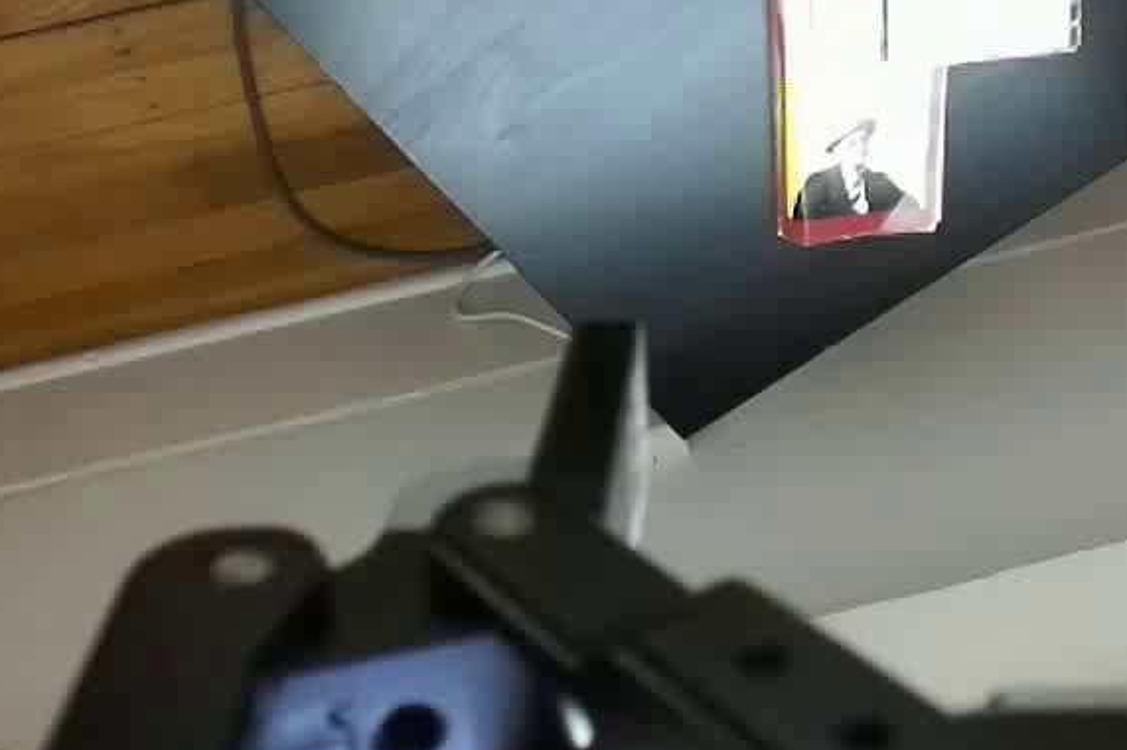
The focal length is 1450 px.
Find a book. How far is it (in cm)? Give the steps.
Location: (855, 103)
Edges: (774, 104), (944, 98)
Size in the image = √((944 - 774)² + (104 - 98)²) = 170 px
Real size ≈ 10.5 cm
Distance = focal length × real size / size in the image = 1450 × 10.5 / 170 = 89.6 cm
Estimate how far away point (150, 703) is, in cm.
9.2
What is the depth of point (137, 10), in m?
1.37
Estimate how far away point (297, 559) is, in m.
0.11
